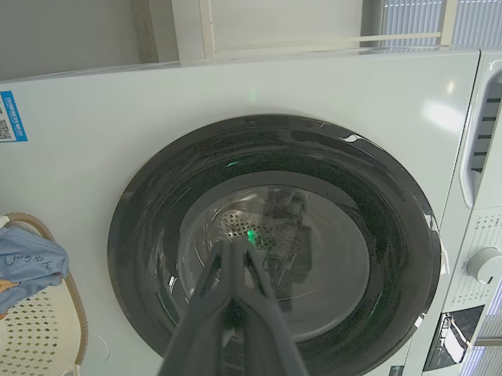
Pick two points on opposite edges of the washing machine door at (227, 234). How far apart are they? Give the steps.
Actual size ~ 42.8 cm
Opposite edges: (114, 211), (431, 277)
Apparent size = sqrt((431 - 114)**2 + (277 - 211)**2) = 324 px
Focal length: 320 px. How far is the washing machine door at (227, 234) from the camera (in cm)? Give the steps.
Distance = focal length * actual size / apparent size = 320 * 42.8 / 324 = 42.3 cm
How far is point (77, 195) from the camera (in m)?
0.444
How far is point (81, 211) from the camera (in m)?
0.456
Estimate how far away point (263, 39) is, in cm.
95.9
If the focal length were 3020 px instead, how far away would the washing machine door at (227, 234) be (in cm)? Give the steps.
Distance = focal length * actual size / apparent size = 3020 * 42.8 / 324 = 398.9 cm
